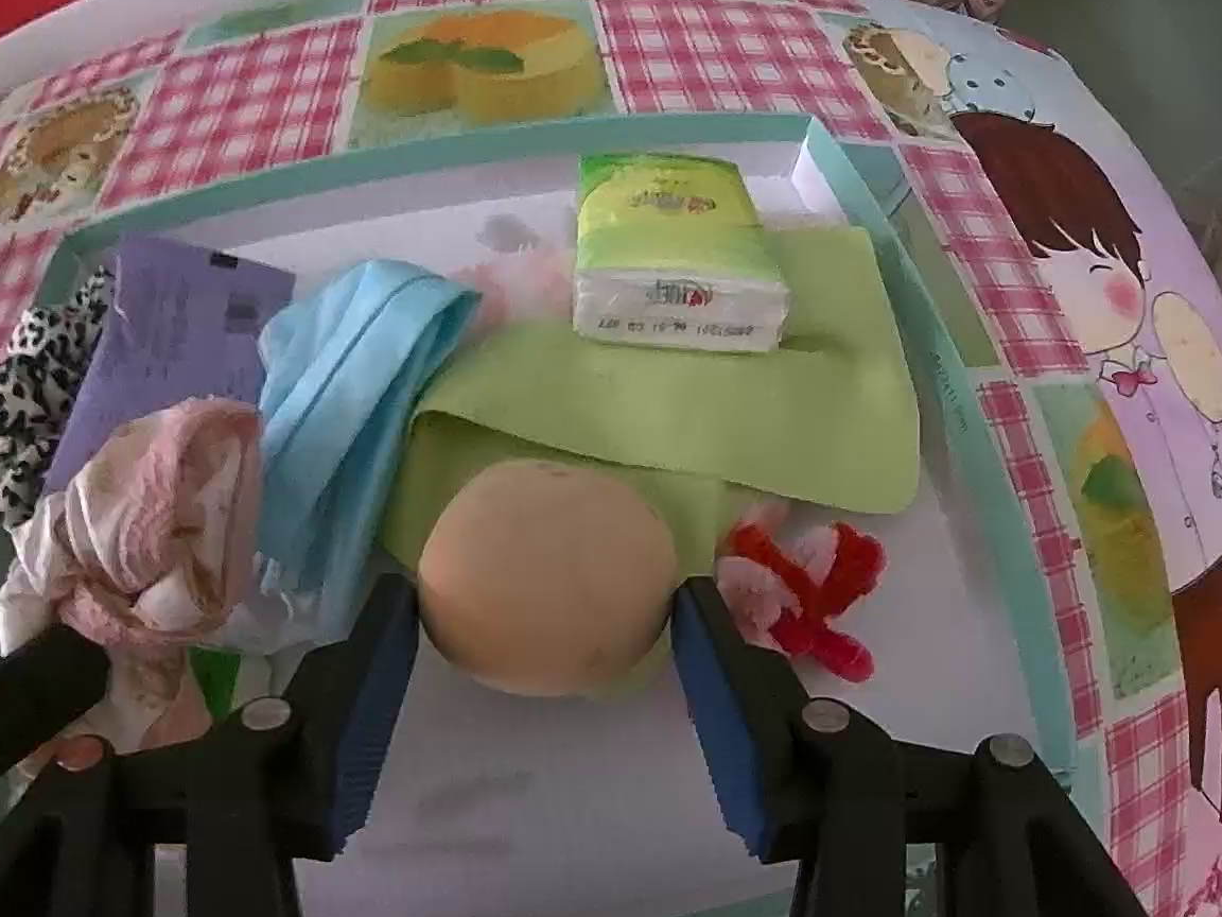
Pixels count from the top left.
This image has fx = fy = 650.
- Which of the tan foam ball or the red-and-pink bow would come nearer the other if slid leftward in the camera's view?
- the red-and-pink bow
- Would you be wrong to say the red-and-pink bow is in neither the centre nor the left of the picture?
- no
